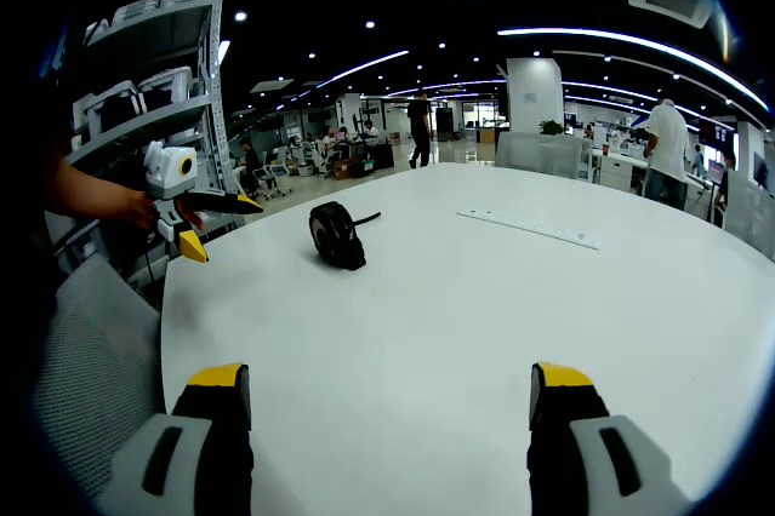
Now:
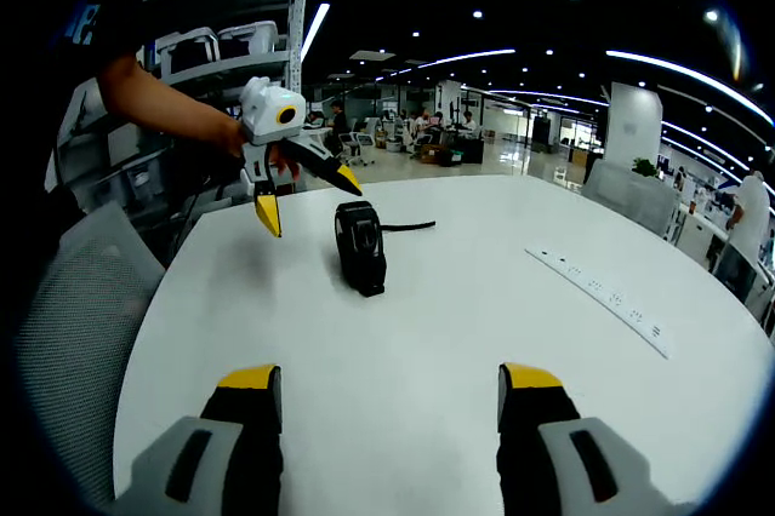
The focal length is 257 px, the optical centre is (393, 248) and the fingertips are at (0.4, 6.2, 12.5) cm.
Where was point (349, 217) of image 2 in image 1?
[326, 214]
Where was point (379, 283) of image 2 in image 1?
[360, 258]
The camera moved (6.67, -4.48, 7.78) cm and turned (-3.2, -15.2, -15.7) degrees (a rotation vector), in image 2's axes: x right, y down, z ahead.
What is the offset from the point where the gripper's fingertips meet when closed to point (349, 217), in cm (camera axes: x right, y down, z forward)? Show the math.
In image 1: (326, 214)
Lens distortion: small
Corrected for the turn = (326, 214) rotated by (3.2, 15.2, 15.7) degrees = (408, 193)
Shift in x = 408 - 349 = 59 px
Pixels from centre = 408 - 393 = 15 px
Depth = (focal length × move right - pixels from centre × move ahead) / shift = (257 × 6.67 - 15 × 7.78) / 59 = (1714.19 - 116.7) / 59 = 1597.49 / 59 = 27.1 cm
Right of the camera = (x - centre x) × depth / focal length = (349 - 393) × 27.1 / 257 = -4.6 cm
Down from the camera = (y - centre y) × depth / focal length = (217 - 248) × 27.1 / 257 = -3.3 cm
From the fingertips = (right, down, depth) - fingertips = (-4.6, -3.3, 27.1) - (0.4, 6.2, 12.5) = (-5.0, -9.5, 14.6) cm
If I closed now, would that point be between the fingertips? no
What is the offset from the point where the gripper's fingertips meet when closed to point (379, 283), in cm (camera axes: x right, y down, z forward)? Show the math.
In image 1: (360, 258)
Lens distortion: small
Corrected for the turn = (360, 258) rotated by (3.2, 15.2, 15.7) degrees = (428, 244)
Shift in x = 428 - 379 = 49 px
Pixels from centre = 428 - 393 = 35 px
Depth = (focal length × move right - pixels from centre × move ahead) / shift = (257 × 6.67 - 35 × 7.78) / 49 = (1714.19 - 272.3) / 49 = 1441.89 / 49 = 29.4 cm
Right of the camera = (x - centre x) × depth / focal length = (379 - 393) × 29.4 / 257 = -1.6 cm
Down from the camera = (y - centre y) × depth / focal length = (283 - 248) × 29.4 / 257 = 4.0 cm
From the fingertips = (right, down, depth) - fingertips = (-1.6, 4.0, 29.4) - (0.4, 6.2, 12.5) = (-2.0, -2.2, 16.9) cm
If I closed now, would that point be between the fingertips? no
